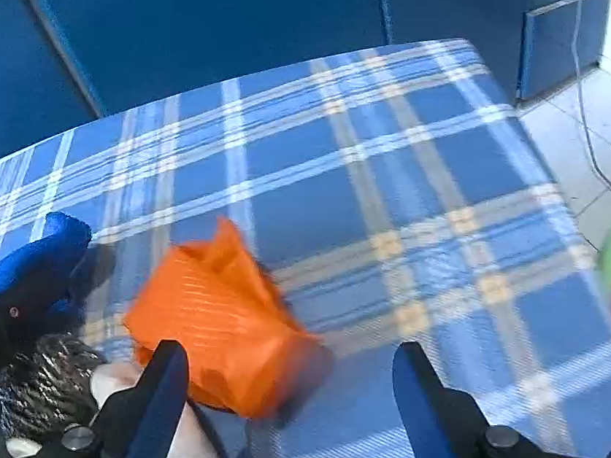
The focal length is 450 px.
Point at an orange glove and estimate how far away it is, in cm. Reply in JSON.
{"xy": [207, 297], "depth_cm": 15.0}
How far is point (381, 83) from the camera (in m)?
0.28
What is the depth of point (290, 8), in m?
0.58
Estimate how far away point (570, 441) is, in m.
0.13
